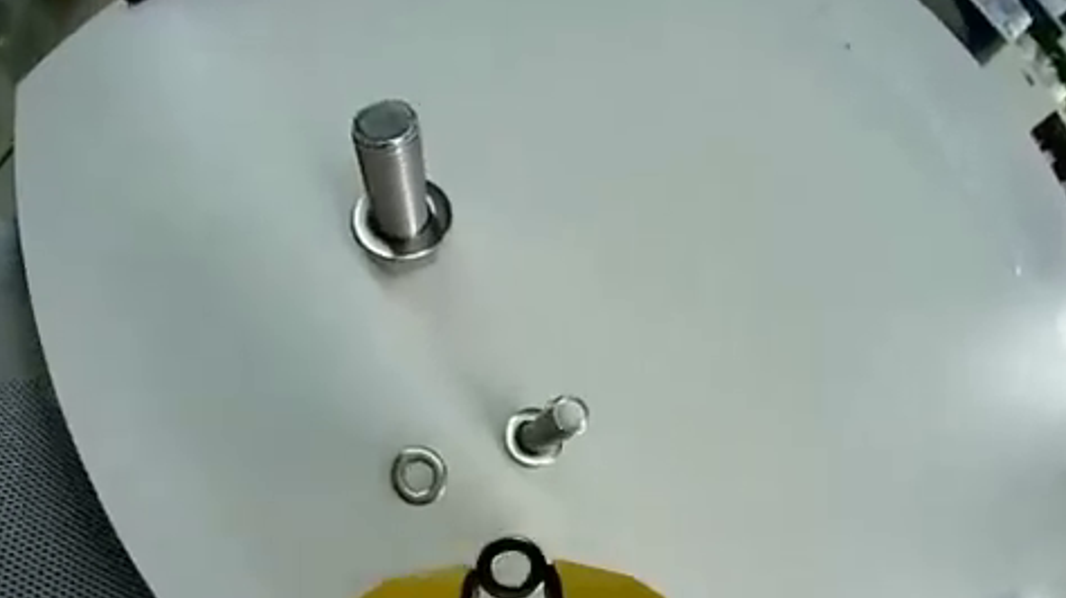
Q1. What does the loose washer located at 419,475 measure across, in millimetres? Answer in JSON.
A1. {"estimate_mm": 20}

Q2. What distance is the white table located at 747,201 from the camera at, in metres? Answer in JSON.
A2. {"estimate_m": 0.203}

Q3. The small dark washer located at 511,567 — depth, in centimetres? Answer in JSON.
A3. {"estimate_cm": 12.6}

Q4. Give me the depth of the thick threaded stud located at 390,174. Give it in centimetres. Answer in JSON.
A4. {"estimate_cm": 13.1}

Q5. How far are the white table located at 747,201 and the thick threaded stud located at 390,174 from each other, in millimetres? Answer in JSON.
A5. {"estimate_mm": 175}

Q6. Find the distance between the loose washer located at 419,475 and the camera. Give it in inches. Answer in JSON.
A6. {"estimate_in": 6.4}

